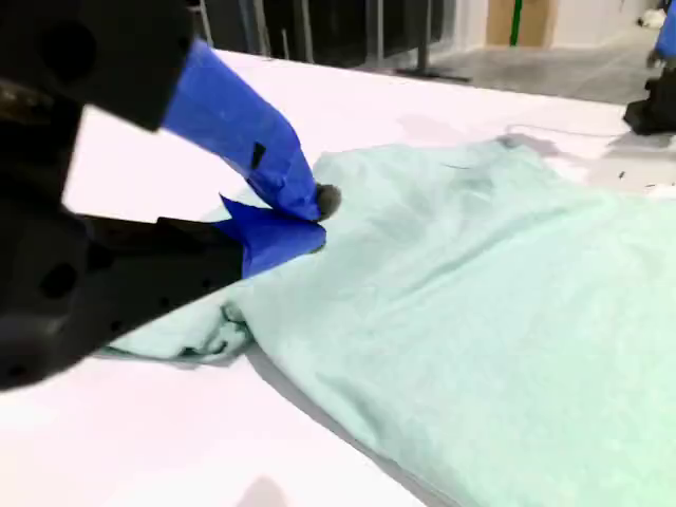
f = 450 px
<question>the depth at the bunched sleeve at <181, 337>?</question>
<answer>Around 188 millimeters</answer>
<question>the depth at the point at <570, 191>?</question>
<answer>Around 278 millimeters</answer>
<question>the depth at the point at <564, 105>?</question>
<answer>Around 430 millimeters</answer>
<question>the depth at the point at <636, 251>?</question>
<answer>Around 226 millimeters</answer>
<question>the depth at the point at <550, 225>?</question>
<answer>Around 249 millimeters</answer>
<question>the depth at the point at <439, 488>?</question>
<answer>Around 135 millimeters</answer>
